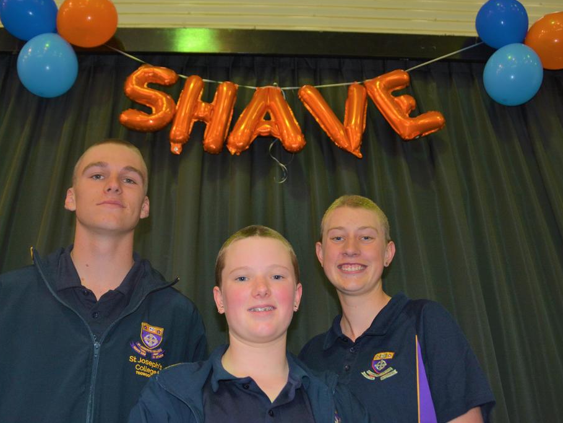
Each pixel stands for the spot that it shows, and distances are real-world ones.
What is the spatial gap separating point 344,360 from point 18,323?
100 centimetres

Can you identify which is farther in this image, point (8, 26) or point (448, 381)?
point (8, 26)

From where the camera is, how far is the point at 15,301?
1.69 metres

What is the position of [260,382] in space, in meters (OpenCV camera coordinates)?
(-0.05, 0.43, 1.44)

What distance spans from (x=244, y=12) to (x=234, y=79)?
18.1 inches

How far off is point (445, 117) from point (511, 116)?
1.24 ft

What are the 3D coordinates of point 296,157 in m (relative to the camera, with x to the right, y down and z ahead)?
(0.07, -0.27, 2.88)

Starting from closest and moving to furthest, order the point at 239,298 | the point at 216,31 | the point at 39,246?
the point at 239,298 < the point at 39,246 < the point at 216,31

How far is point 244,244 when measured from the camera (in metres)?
1.57

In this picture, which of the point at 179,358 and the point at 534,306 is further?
the point at 534,306

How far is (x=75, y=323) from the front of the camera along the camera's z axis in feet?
5.51

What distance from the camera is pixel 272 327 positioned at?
1.44m

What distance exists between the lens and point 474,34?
128 inches

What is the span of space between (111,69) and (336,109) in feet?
4.07

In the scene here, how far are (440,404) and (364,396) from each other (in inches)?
8.5

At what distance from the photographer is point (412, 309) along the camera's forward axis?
181 centimetres

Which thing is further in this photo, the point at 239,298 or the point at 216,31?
the point at 216,31

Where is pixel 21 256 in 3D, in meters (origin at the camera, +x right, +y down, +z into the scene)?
(-1.22, 0.21, 2.63)

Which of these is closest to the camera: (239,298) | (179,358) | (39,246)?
(239,298)

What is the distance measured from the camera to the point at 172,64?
120 inches

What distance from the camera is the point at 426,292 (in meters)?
2.59

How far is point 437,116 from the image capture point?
8.96 ft

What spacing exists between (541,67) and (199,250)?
6.05 feet
